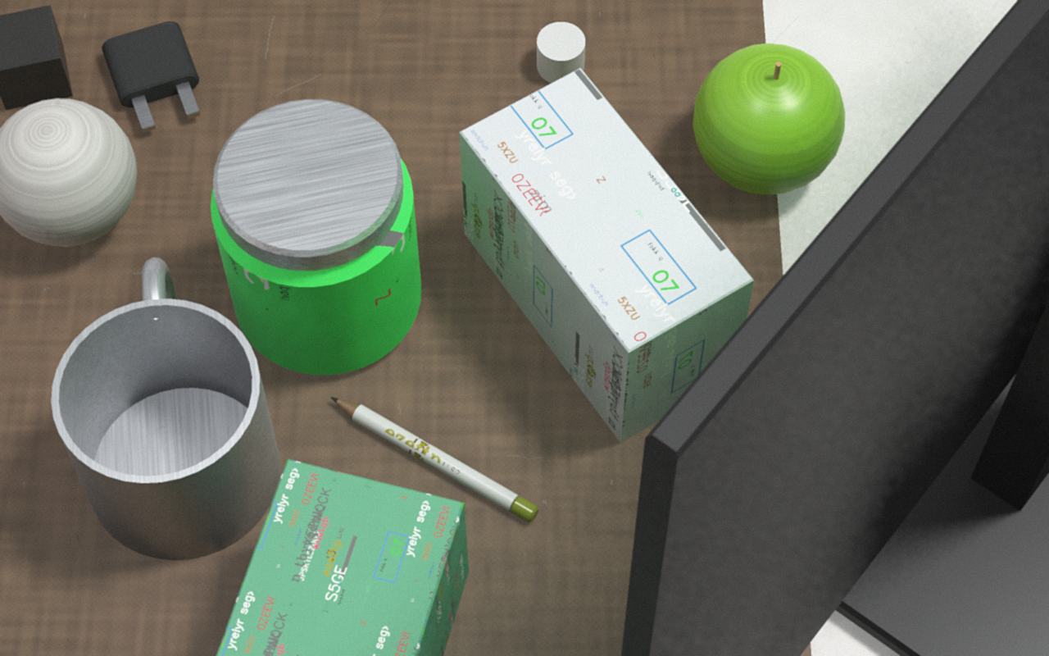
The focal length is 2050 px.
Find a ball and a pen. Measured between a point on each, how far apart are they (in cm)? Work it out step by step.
Ball: pixel (65, 172), depth ≈ 89.4 cm
Pen: pixel (440, 460), depth ≈ 88.3 cm
Offset in the image plane ≈ 20.7 cm
Depth offset = 89.4 - 88.3 = 1.1 cm
Distance = sqrt(offset in the image plane^2 + depth offset^2) = sqrt(20.7^2 + 1.1^2) = 20.7 cm
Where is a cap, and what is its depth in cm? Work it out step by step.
Location: (560, 51)
Edges: (537, 52), (584, 52)
Apparent size = 584 - 537 = 47 px
Actual size ≈ 2.3 cm
Depth = focal length * actual size / apparent size = 2050 * 2.3 / 47 = 100.3 cm
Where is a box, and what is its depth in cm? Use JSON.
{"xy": [600, 250], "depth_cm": 84.6}
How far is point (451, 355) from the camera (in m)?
0.917
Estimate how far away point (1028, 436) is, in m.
0.820
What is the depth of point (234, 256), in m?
0.845
